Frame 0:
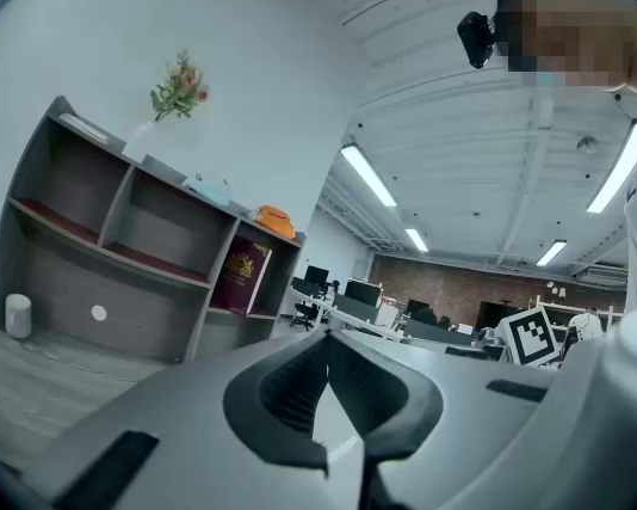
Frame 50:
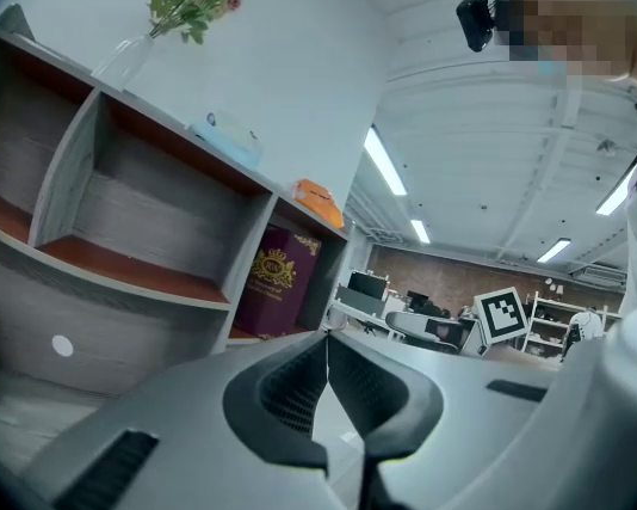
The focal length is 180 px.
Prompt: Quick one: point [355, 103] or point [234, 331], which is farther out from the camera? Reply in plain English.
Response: It's point [355, 103].

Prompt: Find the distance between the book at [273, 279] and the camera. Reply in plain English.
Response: I'd estimate 36 cm.

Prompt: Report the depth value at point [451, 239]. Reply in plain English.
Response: Approximately 396 cm.

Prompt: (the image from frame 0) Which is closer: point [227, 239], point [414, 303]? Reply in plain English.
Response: Closer: point [227, 239]

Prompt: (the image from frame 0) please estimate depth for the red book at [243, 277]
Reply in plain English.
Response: 54 cm, roughly.

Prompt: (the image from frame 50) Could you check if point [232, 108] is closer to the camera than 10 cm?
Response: no

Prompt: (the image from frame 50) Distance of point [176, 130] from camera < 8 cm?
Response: no

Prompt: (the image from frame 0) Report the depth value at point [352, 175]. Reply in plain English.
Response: It's roughly 274 cm from the lens.

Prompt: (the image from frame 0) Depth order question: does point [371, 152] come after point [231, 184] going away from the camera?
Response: yes

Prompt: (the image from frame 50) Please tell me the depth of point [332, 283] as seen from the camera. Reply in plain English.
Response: Point [332, 283] sits about 49 cm away.

